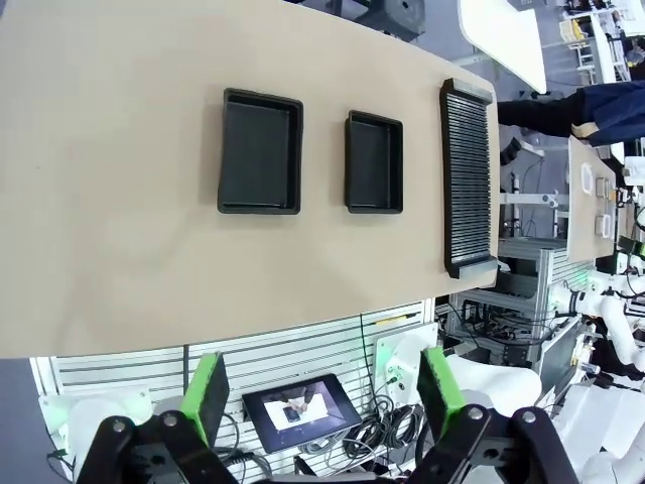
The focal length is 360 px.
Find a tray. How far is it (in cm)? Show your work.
Location: (263, 123)
Endpoints: (223, 150), (301, 153)
Apparent span = sqrt((301 - 223)^2 + (153 - 150)^2) = 78 px
Real span ≈ 12.7 cm
Distance from the camera = focal length * real span / apparent span = 360 * 12.7 / 78 = 58.6 cm
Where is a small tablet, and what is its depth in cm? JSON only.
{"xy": [300, 412], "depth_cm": 75.2}
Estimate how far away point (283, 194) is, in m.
0.603
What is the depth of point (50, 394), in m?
0.519
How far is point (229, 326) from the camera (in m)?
0.575
